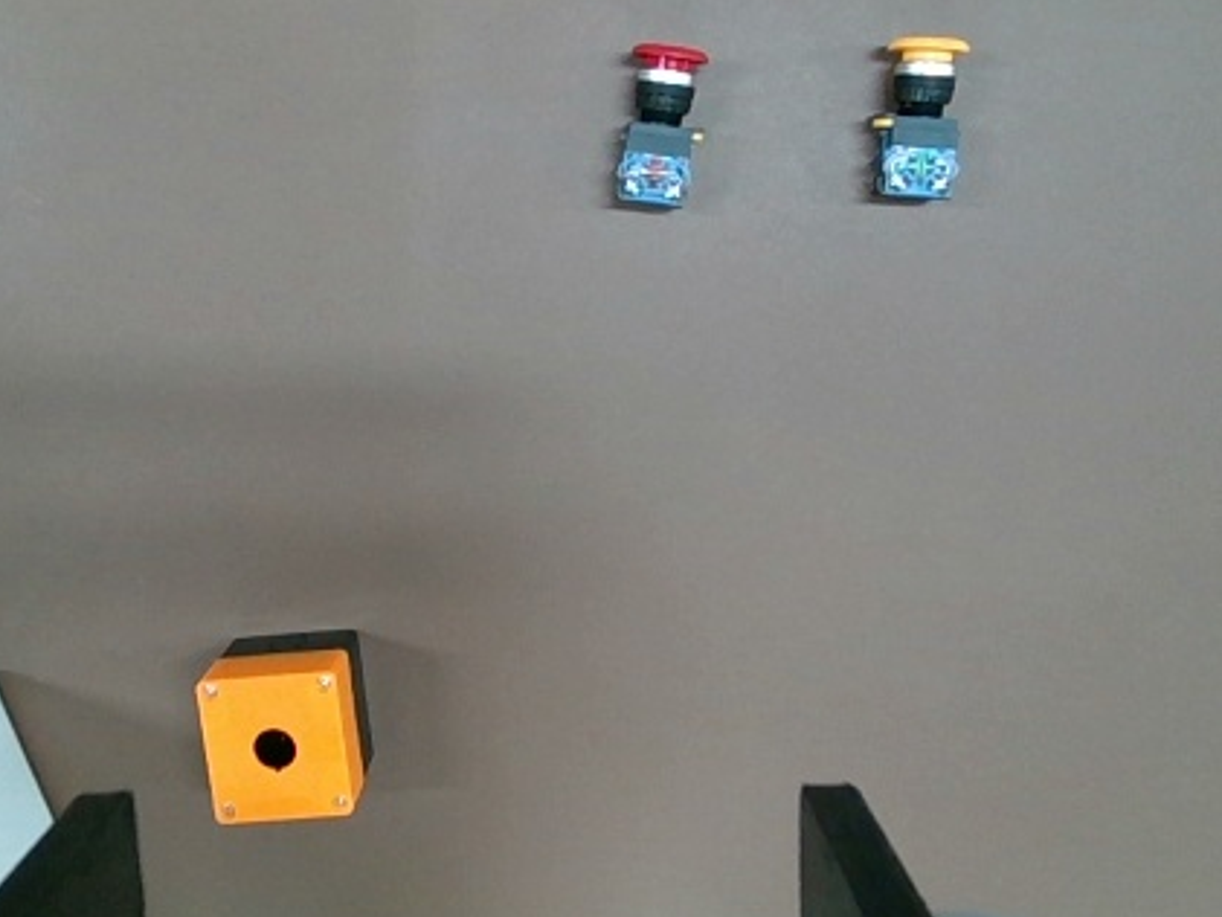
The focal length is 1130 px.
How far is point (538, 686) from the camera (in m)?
0.627
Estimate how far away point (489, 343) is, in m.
0.597
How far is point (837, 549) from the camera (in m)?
0.609
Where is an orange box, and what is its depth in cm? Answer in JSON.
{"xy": [283, 700], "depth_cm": 56.5}
